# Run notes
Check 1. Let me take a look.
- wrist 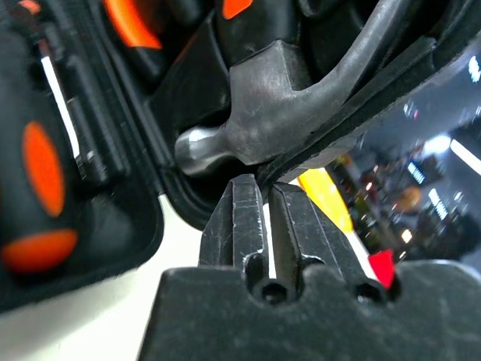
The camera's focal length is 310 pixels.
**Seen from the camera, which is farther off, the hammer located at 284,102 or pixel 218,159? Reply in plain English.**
My answer is pixel 218,159.

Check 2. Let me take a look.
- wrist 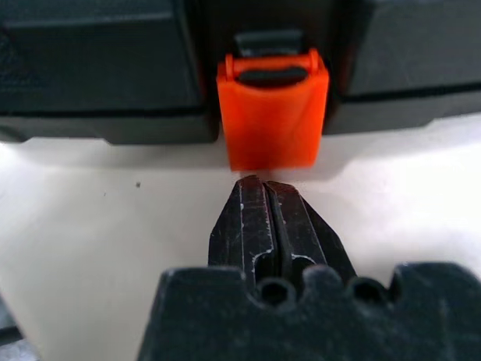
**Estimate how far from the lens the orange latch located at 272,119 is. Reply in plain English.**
Roughly 0.074 m.

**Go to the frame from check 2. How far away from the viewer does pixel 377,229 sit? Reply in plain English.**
Estimated at 0.094 m.

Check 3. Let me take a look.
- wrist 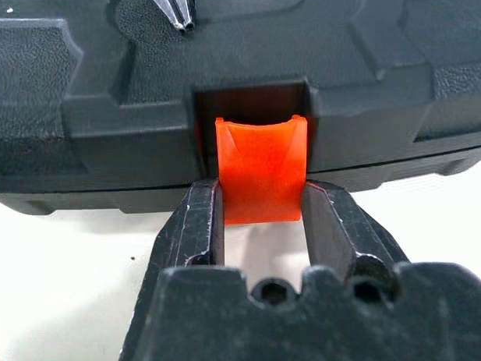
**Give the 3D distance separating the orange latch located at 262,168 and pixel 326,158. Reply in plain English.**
0.022 m or so.

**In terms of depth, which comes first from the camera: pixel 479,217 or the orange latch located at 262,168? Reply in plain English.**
Looks like the orange latch located at 262,168.

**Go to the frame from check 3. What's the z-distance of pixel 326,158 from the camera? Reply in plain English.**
Roughly 0.101 m from the viewpoint.

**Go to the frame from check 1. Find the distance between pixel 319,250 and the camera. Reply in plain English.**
Estimated at 0.068 m.

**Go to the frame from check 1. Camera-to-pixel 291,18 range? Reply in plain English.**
0.109 m from the camera.

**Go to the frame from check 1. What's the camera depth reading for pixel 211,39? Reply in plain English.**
Looks like 0.138 m.

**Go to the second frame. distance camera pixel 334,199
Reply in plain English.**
Roughly 0.096 m from the viewpoint.

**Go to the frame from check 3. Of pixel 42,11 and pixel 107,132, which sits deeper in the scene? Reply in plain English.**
Farther: pixel 42,11

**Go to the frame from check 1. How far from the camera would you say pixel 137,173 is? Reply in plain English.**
Its depth is about 0.151 m.

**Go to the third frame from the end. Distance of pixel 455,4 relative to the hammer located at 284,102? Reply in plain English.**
approx 0.050 m

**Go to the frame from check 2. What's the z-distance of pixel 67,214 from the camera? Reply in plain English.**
It's about 0.109 m away.

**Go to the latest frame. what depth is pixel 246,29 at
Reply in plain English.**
0.105 m or so.

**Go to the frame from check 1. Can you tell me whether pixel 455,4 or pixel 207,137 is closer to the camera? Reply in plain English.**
Pixel 455,4 is closer.

